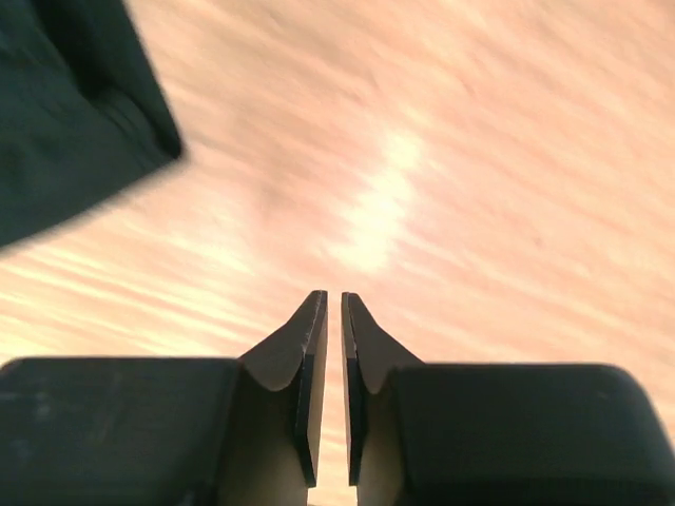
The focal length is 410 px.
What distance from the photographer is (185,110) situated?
202 mm

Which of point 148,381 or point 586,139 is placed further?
point 586,139

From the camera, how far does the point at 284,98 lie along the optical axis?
20.6cm

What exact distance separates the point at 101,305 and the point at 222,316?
0.066 meters

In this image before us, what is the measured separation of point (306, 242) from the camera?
0.234 meters

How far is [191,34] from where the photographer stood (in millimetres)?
191

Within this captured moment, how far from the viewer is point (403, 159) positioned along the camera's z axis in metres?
0.225

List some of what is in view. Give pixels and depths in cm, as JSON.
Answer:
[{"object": "black t-shirt", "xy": [63, 117], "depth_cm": 19.2}]

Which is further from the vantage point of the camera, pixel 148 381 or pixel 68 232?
pixel 68 232

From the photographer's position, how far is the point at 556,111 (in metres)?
0.228

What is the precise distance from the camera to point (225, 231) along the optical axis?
0.225m

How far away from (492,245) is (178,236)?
0.597 feet

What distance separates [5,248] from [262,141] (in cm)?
14.4

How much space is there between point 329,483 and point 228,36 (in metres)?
0.295

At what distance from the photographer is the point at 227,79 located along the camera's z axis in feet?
0.655

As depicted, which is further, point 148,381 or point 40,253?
point 40,253

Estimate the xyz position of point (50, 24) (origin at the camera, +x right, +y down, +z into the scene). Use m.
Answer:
(-0.127, -0.100, 0.180)

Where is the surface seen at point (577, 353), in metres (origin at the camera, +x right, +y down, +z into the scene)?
(0.169, 0.072, 0.291)
